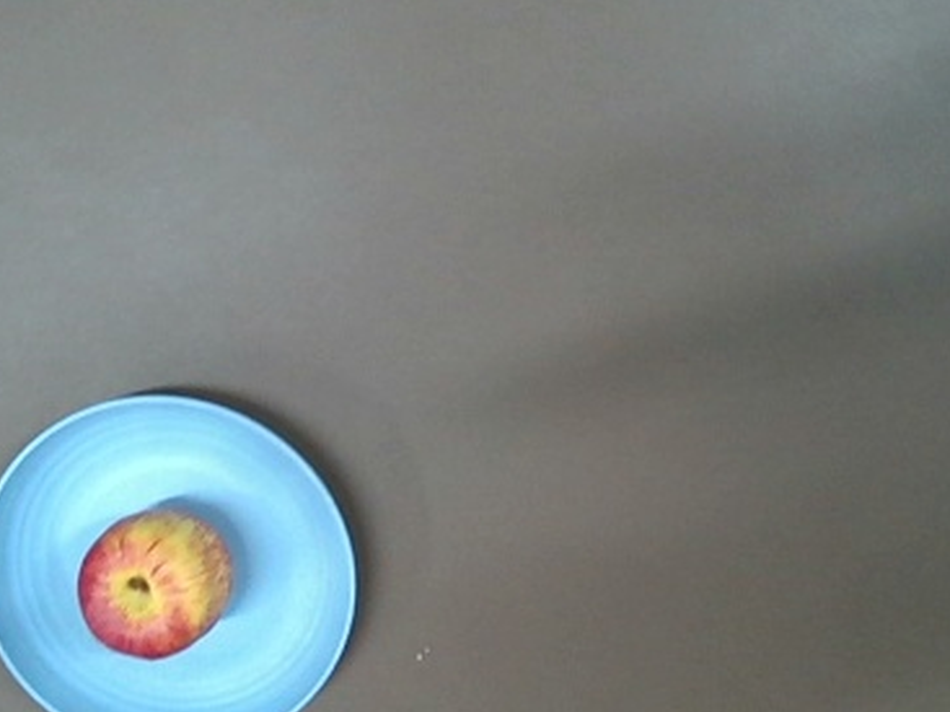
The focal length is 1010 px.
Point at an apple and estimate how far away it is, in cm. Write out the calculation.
Location: (156, 586)
Edge pixels: (98, 639), (211, 525)
Span in the image = sqrt((211 - 98)^2 + (639 - 525)^2) = 161 px
Actual span ≈ 7.7 cm
Depth = focal length * actual span / span in the image = 1010 * 7.7 / 161 = 48.3 cm
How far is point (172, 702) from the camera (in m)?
0.556
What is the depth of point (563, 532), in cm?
54.7
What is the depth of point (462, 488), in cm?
54.2
